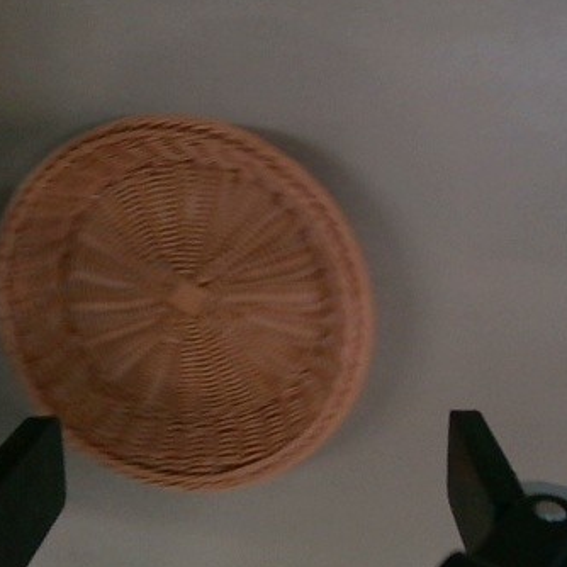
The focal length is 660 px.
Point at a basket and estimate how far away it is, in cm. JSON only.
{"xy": [180, 291], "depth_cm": 52.4}
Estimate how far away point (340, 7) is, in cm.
48.4
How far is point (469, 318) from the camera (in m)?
0.52
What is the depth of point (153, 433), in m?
0.54
